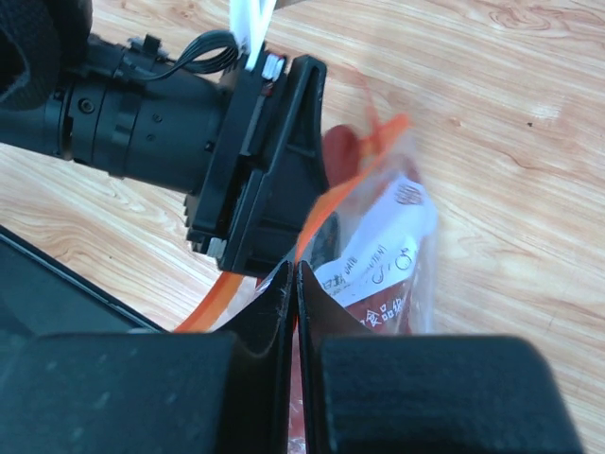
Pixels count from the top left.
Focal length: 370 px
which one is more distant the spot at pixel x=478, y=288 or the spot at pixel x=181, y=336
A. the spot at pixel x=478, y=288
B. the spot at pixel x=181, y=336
A
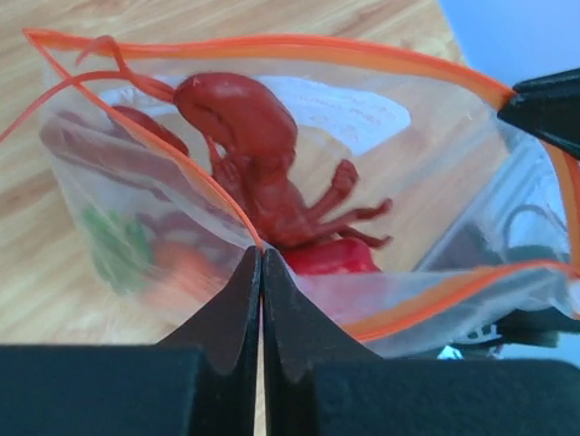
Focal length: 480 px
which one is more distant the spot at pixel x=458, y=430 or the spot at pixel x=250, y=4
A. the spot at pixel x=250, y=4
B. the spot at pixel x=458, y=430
A
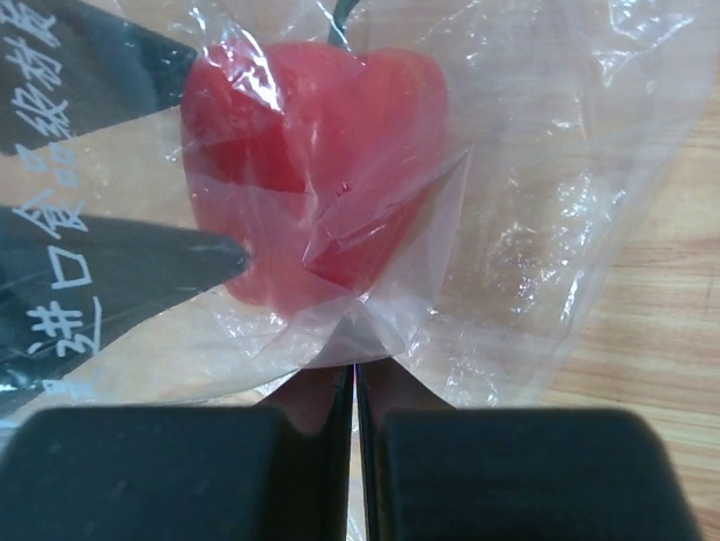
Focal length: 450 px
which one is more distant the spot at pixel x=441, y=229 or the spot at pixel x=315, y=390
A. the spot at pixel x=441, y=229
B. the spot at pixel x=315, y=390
A
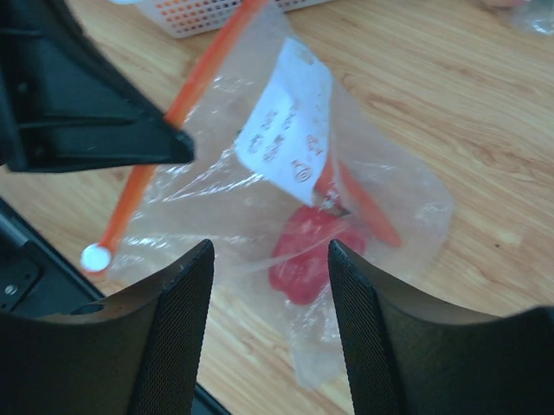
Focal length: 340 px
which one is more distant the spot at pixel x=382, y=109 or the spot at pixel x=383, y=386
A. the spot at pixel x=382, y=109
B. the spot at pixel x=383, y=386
A
